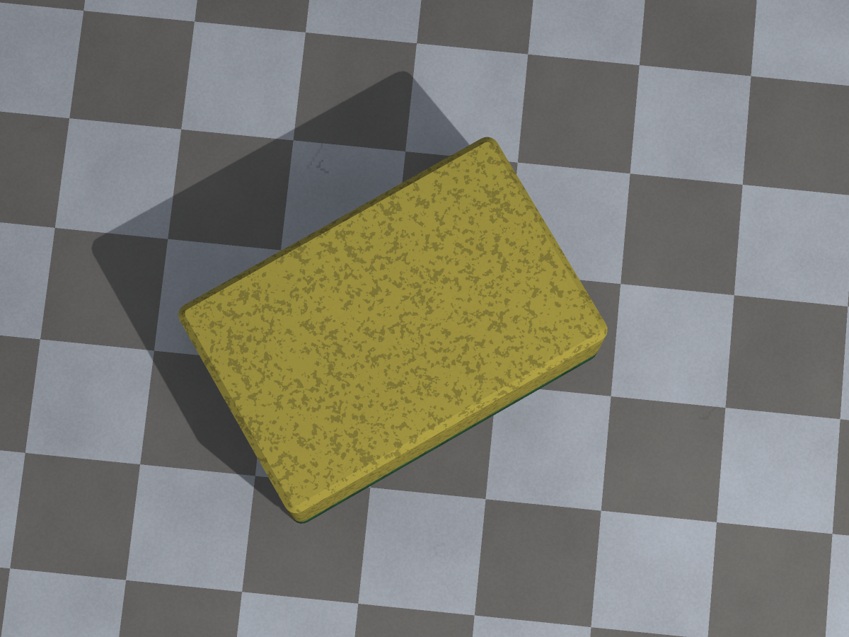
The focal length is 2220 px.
> Tell me how far it is between the point at 684,551 and the sponge at 394,329. Use a full sentence.
From the point at 684,551 to the sponge at 394,329 it is 111 mm.
> what is distance of the point at 293,364 to the camera
Use a full sentence.
The point at 293,364 appears at a camera distance of 623 mm.
> the depth at the sponge at 394,329? Use a full sentence.
The camera is separated from the sponge at 394,329 by 625 mm.
